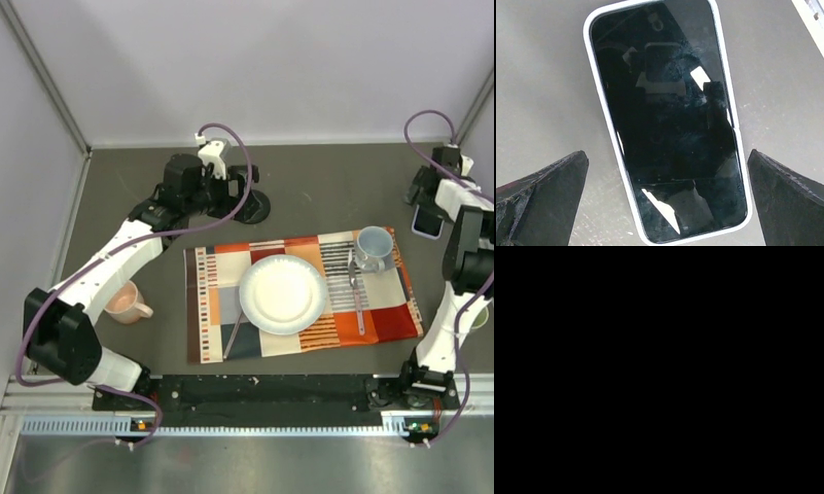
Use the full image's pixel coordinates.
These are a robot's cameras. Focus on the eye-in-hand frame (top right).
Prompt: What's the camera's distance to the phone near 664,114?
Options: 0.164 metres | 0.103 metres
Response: 0.164 metres

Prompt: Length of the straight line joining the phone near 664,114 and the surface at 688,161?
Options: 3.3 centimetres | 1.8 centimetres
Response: 3.3 centimetres

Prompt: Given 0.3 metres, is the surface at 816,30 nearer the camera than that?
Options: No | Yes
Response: Yes

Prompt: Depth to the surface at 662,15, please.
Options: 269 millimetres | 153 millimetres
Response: 153 millimetres

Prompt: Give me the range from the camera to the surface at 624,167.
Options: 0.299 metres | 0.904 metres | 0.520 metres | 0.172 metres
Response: 0.172 metres

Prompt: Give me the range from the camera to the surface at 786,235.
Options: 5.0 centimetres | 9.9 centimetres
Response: 9.9 centimetres

